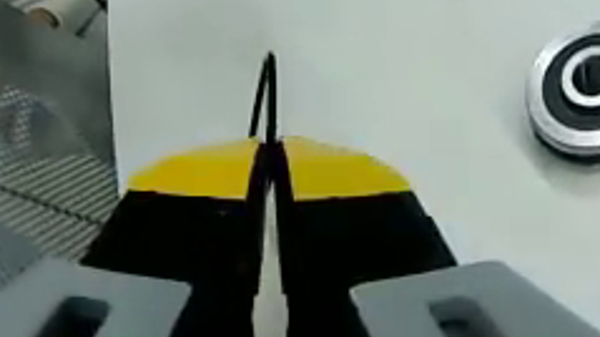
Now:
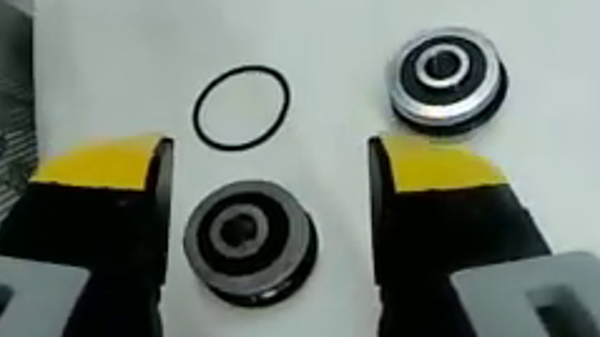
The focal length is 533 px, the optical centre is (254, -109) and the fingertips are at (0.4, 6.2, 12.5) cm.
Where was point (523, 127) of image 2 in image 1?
out of view
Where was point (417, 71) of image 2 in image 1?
[564, 86]
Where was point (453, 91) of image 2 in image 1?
out of view
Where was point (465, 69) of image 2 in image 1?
out of view
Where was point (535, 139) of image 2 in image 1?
out of view
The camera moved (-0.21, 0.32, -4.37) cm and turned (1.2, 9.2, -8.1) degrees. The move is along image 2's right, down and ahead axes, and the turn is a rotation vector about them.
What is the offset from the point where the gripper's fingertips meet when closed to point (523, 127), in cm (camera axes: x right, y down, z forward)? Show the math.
Same point in image 1: out of view, so can't triangulate
Estimated depth ~ 15.7 cm
Right of the camera ~ 9.4 cm
Down from the camera ~ 8.3 cm
Offset = (right, down, depth) - fingertips = (9.4, 8.3, 15.7) - (0.4, 6.2, 12.5) = (9.0, 2.1, 3.2) cm
Would the fingertips close on that exact spot? no
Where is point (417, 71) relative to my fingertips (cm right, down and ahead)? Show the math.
Same point in image 1: (564, 86)
Lens distortion: too large to triangulate
Estimated depth ~ 17.4 cm
Right of the camera ~ 5.7 cm
Down from the camera ~ 6.3 cm
Offset = (right, down, depth) - fingertips = (5.7, 6.3, 17.4) - (0.4, 6.2, 12.5) = (5.3, 0.1, 4.9) cm
Would the fingertips close on that exact spot? no
